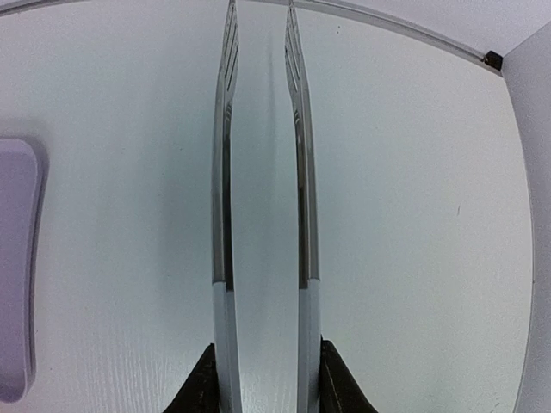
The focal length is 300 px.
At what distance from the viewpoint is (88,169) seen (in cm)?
19.9

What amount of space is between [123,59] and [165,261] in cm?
18.2

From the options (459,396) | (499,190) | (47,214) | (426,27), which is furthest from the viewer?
(426,27)

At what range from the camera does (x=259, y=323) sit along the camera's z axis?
20.0 centimetres

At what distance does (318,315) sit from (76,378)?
7.72 inches

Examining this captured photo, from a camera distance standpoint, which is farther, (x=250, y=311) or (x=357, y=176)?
(x=357, y=176)

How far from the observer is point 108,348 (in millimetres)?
179

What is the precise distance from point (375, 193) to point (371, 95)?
3.74 inches

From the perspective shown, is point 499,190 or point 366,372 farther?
point 499,190

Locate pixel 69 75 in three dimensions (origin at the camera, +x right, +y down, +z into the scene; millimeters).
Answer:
(-184, -121, 211)

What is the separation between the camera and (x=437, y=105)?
0.867 feet

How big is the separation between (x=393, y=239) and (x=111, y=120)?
25.0 centimetres

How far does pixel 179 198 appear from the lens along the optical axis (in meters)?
0.21

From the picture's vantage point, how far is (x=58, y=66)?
0.21 meters

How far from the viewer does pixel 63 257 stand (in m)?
0.18

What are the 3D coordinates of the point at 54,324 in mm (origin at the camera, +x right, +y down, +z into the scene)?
(-165, 91, 173)

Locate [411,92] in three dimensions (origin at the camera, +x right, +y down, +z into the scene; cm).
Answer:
(14.3, -11.6, 26.1)

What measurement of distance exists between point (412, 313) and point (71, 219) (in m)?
0.28

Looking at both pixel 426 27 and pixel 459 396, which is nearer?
pixel 459 396

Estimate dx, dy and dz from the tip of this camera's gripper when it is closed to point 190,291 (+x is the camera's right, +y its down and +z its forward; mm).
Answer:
(-54, 7, 103)

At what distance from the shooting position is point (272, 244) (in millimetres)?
211

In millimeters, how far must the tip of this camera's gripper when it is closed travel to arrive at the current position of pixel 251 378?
122

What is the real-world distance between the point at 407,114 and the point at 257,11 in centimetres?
18.0

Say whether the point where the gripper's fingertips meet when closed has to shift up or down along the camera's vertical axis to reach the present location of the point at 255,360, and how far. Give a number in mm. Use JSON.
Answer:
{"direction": "down", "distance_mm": 58}

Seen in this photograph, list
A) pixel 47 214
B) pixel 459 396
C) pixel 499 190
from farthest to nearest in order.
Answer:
pixel 499 190, pixel 459 396, pixel 47 214

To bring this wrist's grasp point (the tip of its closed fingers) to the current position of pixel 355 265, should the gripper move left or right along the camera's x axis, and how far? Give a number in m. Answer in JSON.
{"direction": "right", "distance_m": 0.067}

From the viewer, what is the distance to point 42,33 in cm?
21.4
